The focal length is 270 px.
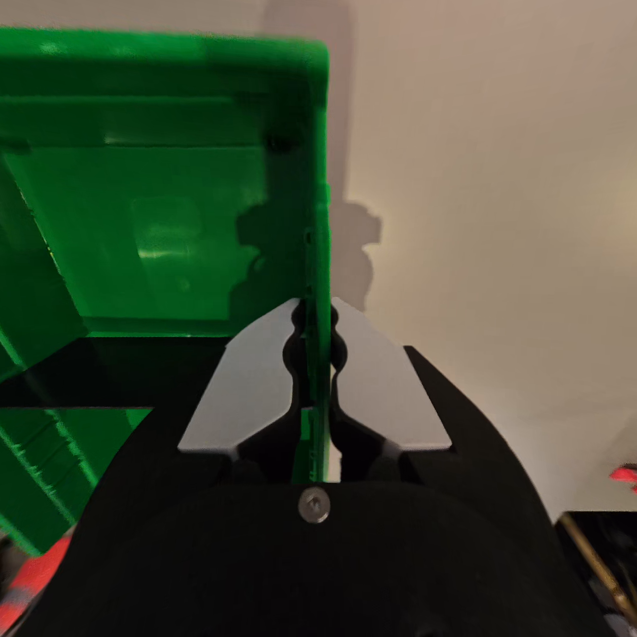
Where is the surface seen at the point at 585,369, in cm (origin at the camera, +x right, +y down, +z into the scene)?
(23.2, 4.4, 23.3)

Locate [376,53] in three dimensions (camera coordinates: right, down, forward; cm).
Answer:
(3.0, -13.8, 13.9)

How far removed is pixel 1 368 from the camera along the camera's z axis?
0.548 feet

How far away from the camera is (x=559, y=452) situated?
0.285 m

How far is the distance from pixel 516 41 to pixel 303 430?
11.58 inches

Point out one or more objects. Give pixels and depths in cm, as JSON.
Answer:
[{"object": "empty-looking green bin", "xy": [155, 224], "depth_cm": 17.8}]

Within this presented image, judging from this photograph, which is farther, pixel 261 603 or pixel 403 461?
pixel 403 461

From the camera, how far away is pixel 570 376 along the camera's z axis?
0.237 meters

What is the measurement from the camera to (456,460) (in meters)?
0.062

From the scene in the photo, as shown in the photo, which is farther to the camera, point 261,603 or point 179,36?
point 179,36

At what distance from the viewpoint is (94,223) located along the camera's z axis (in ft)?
0.587

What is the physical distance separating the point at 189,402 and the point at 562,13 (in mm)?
239

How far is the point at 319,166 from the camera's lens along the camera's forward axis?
0.086m

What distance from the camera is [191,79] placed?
84 mm

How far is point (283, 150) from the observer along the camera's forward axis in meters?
0.154

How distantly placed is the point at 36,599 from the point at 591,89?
7.076 ft

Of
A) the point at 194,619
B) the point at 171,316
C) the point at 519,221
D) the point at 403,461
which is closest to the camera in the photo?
the point at 194,619

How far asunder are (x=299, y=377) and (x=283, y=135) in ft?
0.426
